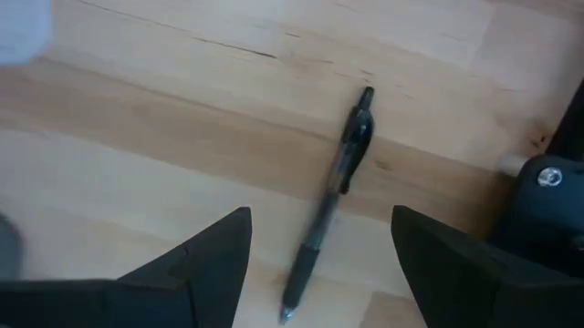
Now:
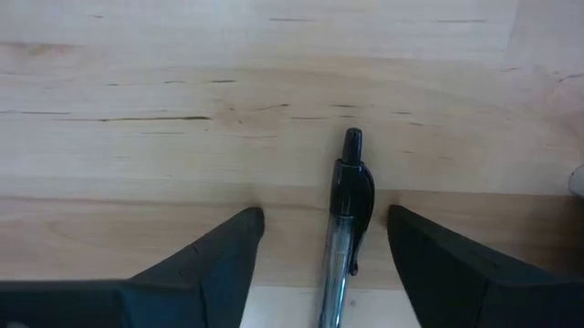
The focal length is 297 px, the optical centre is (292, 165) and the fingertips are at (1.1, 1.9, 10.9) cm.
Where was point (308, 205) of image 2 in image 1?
[323, 135]
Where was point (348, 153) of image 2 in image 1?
[362, 103]
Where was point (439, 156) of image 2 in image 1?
[419, 122]
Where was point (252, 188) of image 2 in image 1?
[289, 113]
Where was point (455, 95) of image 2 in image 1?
[437, 83]
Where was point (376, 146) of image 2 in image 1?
[379, 104]
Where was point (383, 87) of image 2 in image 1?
[393, 66]
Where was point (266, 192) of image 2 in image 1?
[297, 119]
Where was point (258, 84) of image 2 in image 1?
[315, 43]
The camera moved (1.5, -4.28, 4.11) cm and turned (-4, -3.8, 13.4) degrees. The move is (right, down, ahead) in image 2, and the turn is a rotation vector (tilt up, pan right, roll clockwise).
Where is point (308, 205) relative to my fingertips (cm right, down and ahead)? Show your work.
Same point in image 1: (323, 135)
Lens distortion: small
With the camera's turn undone = (323, 135) rotated by (4, 3.8, -13.4) degrees = (333, 105)
Disparity in y = 105 - 205 = -100 px
Pixels from centre = 105 - 165 = -60 px
Depth = (focal length * move down - pixels from centre * move ahead) / disparity = (297 * (-4.28) - (-60) * 4.11) / (-100) = (-1271.16 - (-246.6)) / (-100) = -1024.56 / (-100) = 10.2 cm
Right of the camera = (x - centre x) * depth / focal length = (308 - 292) * 10.2 / 297 = 0.5 cm
Down from the camera = (y - centre y) * depth / focal length = (205 - 165) * 10.2 / 297 = 1.4 cm
From the fingertips = (right, down, depth) - fingertips = (0.5, 1.4, 10.2) - (1.1, 1.9, 10.9) = (-0.6, -0.5, -0.7) cm
Between the fingers? yes
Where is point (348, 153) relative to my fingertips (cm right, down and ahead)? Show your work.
Same point in image 1: (362, 103)
Lens distortion: small
With the camera's turn undone = (362, 103) rotated by (4, 3.8, -13.4) degrees = (365, 62)
Disparity in y = 62 - 153 = -91 px
Pixels from centre = 62 - 165 = -103 px
Depth = (focal length * move down - pixels from centre * move ahead) / disparity = (297 * (-4.28) - (-103) * 4.11) / (-91) = (-1271.16 - (-423.33)) / (-91) = -847.83 / (-91) = 9.3 cm
Right of the camera = (x - centre x) * depth / focal length = (348 - 292) * 9.3 / 297 = 1.8 cm
Down from the camera = (y - centre y) * depth / focal length = (153 - 165) * 9.3 / 297 = -0.4 cm
From the fingertips = (right, down, depth) - fingertips = (1.8, -0.4, 9.3) - (1.1, 1.9, 10.9) = (0.7, -2.3, -1.6) cm
Between the fingers? no
